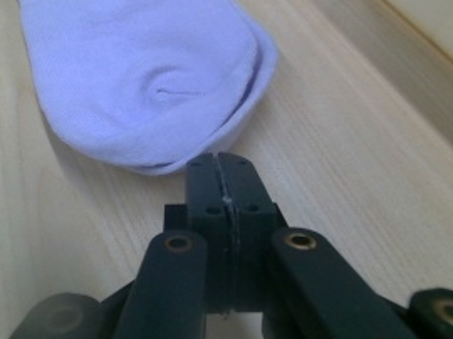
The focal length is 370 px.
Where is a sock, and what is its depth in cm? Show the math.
Pixel: (153, 57)
Endpoints: (32, 67), (272, 67)
Apparent size = 272 - 32 = 240 px
Real size: about 8.7 cm
Distance from the camera = focal length * real size / apparent size = 370 * 8.7 / 240 = 13.4 cm
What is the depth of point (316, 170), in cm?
12.3
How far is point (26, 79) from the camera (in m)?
0.146
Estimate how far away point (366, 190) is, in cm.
11.9
